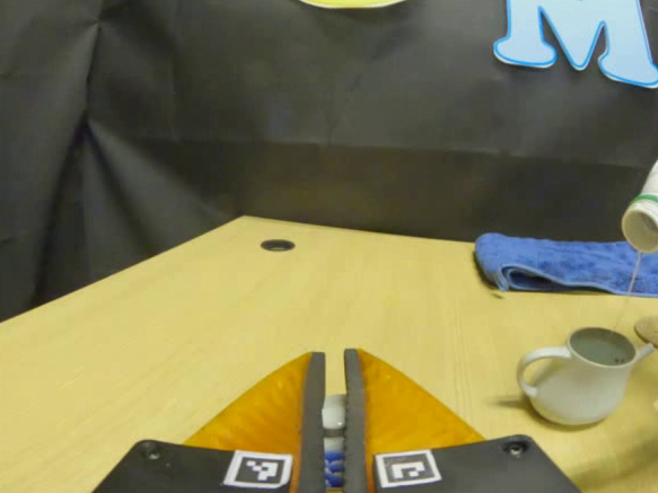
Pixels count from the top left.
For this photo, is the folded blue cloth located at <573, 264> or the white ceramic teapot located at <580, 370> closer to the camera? the white ceramic teapot
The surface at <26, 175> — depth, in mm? 587 millimetres
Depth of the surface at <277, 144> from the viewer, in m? 0.722 metres
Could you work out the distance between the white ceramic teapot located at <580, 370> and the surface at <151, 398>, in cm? 31.3 centimetres
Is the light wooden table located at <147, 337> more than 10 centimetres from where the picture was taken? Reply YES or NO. YES
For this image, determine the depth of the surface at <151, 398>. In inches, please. 9.3 inches
